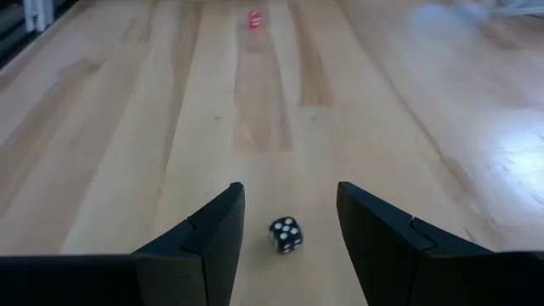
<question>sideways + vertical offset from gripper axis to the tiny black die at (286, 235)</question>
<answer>Left: 0.3 centimetres, down: 3.3 centimetres.</answer>
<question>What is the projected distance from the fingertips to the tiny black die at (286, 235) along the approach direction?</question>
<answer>Approx. 2.0 centimetres.</answer>
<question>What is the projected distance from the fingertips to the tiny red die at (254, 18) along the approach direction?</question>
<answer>Approx. 27.5 centimetres.</answer>
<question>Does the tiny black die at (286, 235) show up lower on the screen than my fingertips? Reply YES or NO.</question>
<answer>YES.</answer>
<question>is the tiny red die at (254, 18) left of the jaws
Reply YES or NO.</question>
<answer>YES</answer>
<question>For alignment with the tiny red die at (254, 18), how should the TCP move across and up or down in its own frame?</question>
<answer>Left: 3.0 centimetres, up: 8.9 centimetres.</answer>
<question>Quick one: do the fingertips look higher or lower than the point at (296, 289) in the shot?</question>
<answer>Higher.</answer>
